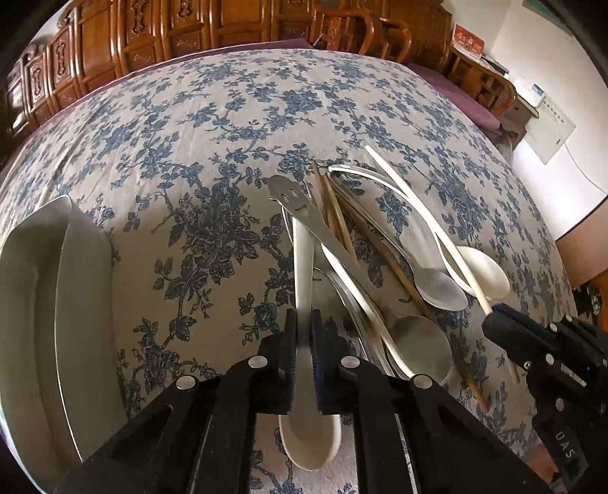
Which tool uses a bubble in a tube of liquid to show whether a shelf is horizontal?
A spirit level
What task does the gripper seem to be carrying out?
It seems to be picking up utensils from a pile, perhaps to sort them or put them in the container.
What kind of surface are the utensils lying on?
They are lying on a table covered with a pale cloth that has a blue floral pattern.
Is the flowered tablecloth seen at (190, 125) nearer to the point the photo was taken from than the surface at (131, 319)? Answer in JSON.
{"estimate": false}
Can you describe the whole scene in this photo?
A black gripper reaches over a pile of spoons, chopsticks and a fork on a cloth-covered table. A pale, open container sits at the left. Carved wooden seating lines the back of the room.
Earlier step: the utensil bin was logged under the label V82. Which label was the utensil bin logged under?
The utensil bin was logged under the label V82.
